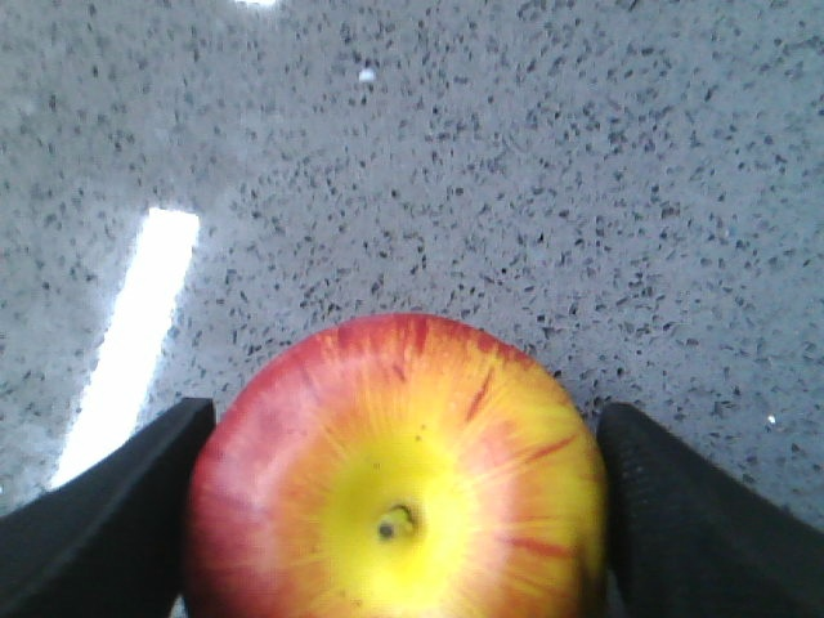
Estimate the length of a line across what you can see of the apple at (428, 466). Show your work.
Physical span ≈ 6.6 cm
Opposite edges: (196, 466), (603, 466)
Span in pixels = 603 − 196 = 407 px
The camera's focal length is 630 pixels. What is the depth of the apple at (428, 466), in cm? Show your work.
Distance from the camera = focal length × physical span ÷ span in pixels = 630 × 6.6 ÷ 407 = 10.2 cm
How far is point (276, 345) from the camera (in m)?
0.164
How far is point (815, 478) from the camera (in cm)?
15.2
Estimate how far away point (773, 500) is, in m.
0.151
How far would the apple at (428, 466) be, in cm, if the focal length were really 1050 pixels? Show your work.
Distance from the camera = focal length × physical span ÷ span in pixels = 1050 × 6.6 ÷ 407 = 17.0 cm
